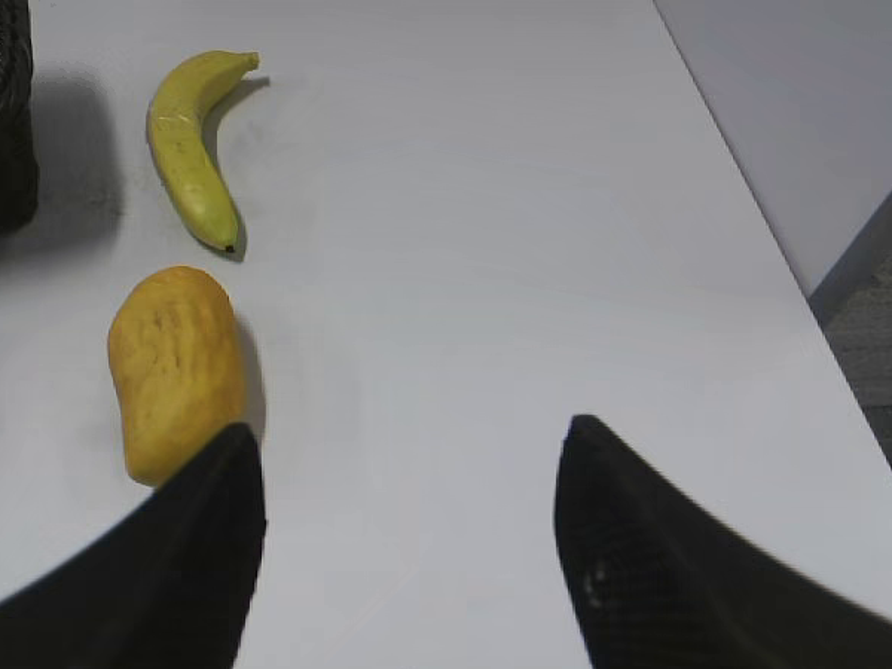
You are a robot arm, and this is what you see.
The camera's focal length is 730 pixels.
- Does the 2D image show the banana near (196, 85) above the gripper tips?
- Yes.
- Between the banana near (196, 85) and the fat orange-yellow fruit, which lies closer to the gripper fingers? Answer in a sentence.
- For the banana near (196, 85) versus the fat orange-yellow fruit, the item nearer the tool tip is the fat orange-yellow fruit.
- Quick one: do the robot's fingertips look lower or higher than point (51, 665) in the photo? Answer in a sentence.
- The robot's fingertips are higher in the photo.
